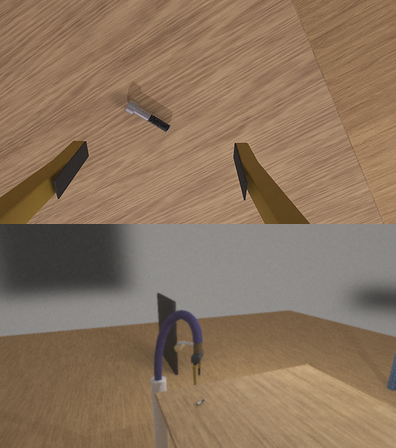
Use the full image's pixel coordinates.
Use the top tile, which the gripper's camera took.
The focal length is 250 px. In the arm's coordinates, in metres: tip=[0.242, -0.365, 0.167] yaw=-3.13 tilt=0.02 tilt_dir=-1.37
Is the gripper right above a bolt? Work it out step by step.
Bolt: at (146, 115)
Where the gripper would land: (174, 95)
Error right in the picture ≈ -0.029 m
Error up in the picture ≈ -0.019 m
Picture right, in the arm's axes = (cos(yaw), sin(yaw)) = (cos(-3.13), sin(-3.13)) = (-1.000, -0.012)
Picture up, in the arm's axes = (-sin(yaw), cos(yaw)) = (0.012, -1.000)
Move = error right × picture right + error up × picture up = -0.029 × (-1.000, -0.012) + (-0.019) × (0.012, -1.000) = (0.029, 0.019) m
New position = tip + move = (0.242, -0.365) + (0.029, 0.019) = (0.271, -0.346) m
Length of the move = √(0.029² + 0.019²) = 0.035 m
Lined up (within 0.02 m)? 0.035 ≥ 0.02, so no
